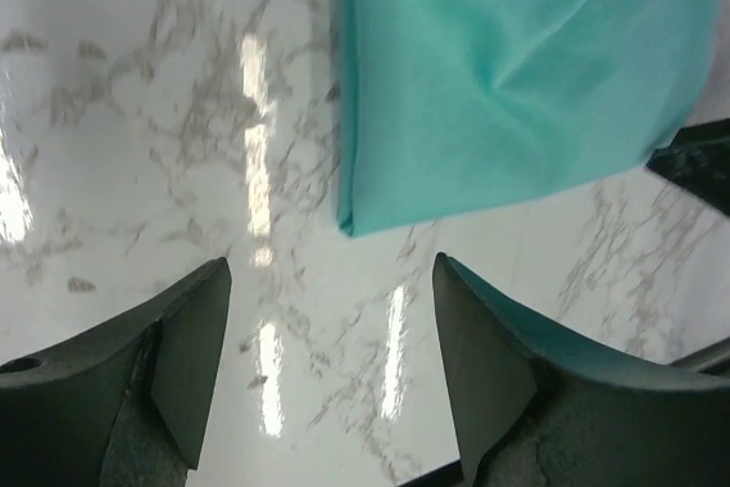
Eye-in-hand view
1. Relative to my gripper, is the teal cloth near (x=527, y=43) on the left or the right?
Right.
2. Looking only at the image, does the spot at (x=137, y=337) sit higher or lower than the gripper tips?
Lower.
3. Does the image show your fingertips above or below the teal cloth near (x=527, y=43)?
Below.
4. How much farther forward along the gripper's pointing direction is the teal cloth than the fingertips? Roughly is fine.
0.11 meters.
